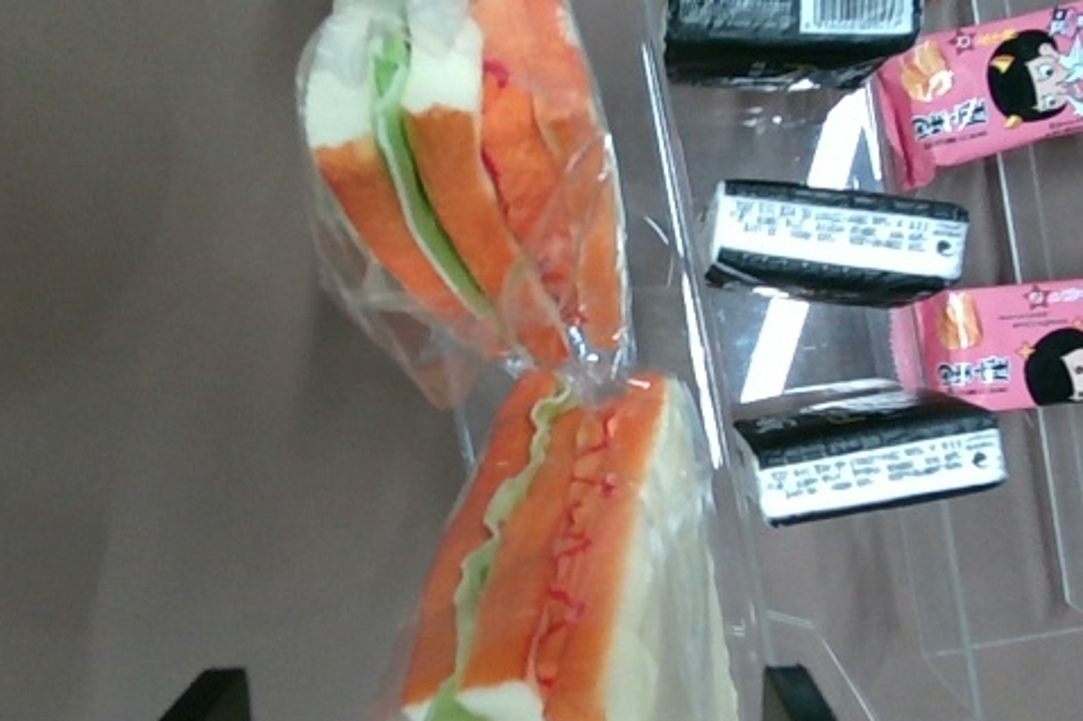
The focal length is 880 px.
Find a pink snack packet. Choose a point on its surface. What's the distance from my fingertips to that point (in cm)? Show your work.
Where the fingertips would meet: pixel (514, 675), depth ≈ 15.5 cm
Pink snack packet: pixel (975, 91), depth ≈ 32.6 cm
Ahead = object depth - fingertip depth = 32.6 - 15.5 = 17.1 cm
Right of the fingertips ≈ 16.2 cm
Down from the fingertips ≈ -16.0 cm
Straight-line distance = sqrt(ahead^2 + right^2 + down^2) = sqrt(17.1^2 + 16.2^2 + (-16.0)^2) = 28.5 cm
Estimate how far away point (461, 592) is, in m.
0.177
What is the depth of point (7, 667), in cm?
41.7
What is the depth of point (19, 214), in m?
0.400
